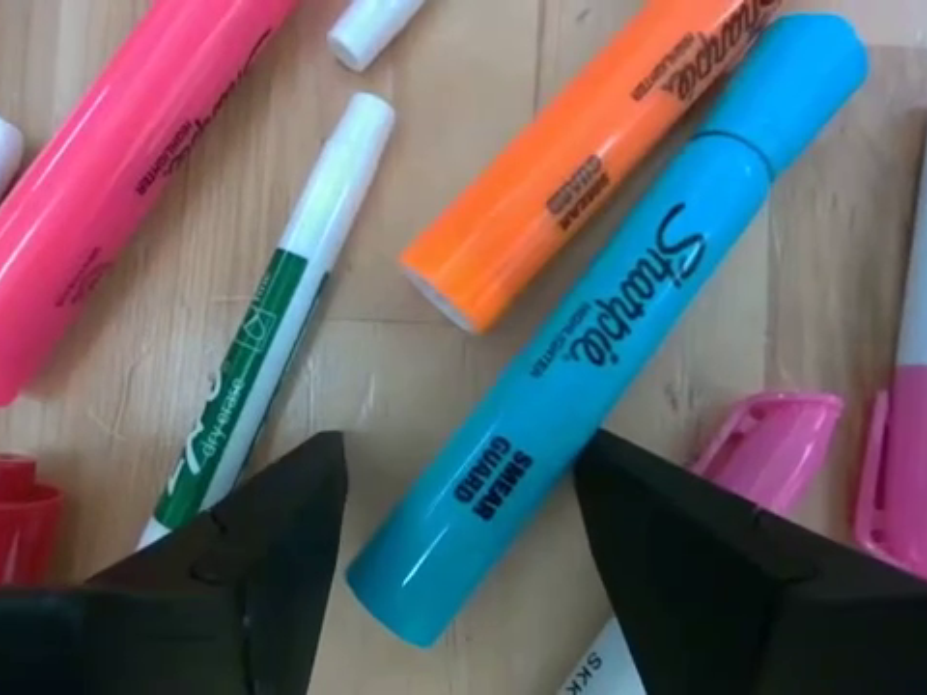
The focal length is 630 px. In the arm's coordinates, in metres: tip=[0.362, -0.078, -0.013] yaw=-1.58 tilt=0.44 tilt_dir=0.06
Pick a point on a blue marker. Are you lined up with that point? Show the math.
Blue marker: at (617, 329)
Going straight down, the gripper lands at: (465, 462)
Error right in the picture ≈ 0.022 m
Error up in the picture ≈ 0.020 m
Picture right, in the arm's axes = (cos(yaw), sin(yaw)) = (cos(-1.58), sin(-1.58)) = (-0.009, -1.000)
Picture up, in the arm's axes = (-sin(yaw), cos(yaw)) = (1.000, -0.009)
Move = error right · picture right + error up · picture up = 0.022 · (-0.009, -1.000) + 0.020 · (1.000, -0.009) = (0.020, -0.022) m
New position = tip + move = (0.362, -0.078) + (0.020, -0.022) = (0.382, -0.100) m
Distance to move = √(0.020² + (-0.022)²) = 0.030 m
Lined up (within 0.02 m)? 0.030 ≥ 0.02, so no
